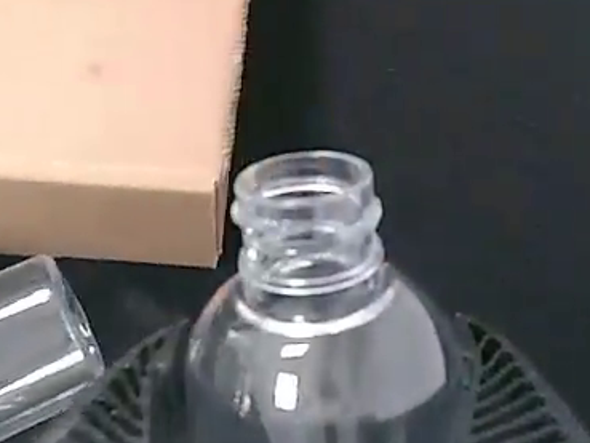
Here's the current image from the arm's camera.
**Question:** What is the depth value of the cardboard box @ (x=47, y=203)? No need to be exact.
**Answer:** approximately 20 cm

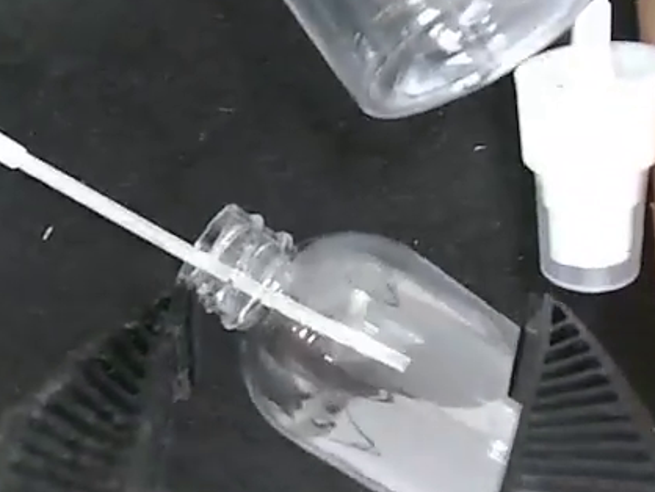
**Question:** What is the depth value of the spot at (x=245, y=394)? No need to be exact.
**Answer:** approximately 16 cm

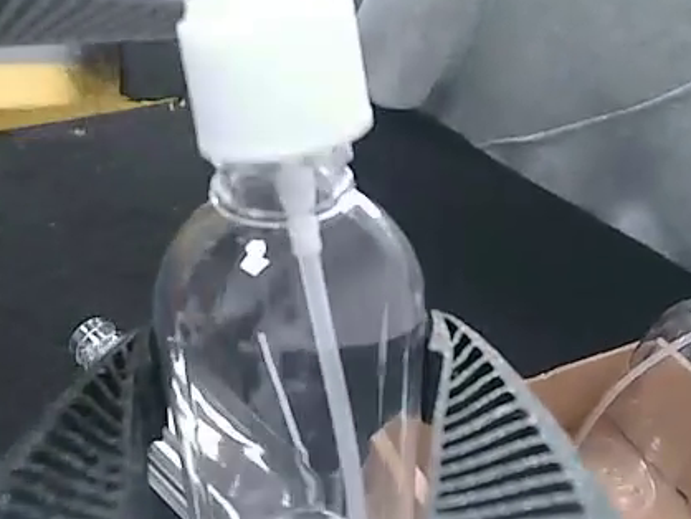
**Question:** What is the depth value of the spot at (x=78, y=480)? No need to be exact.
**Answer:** approximately 9 cm

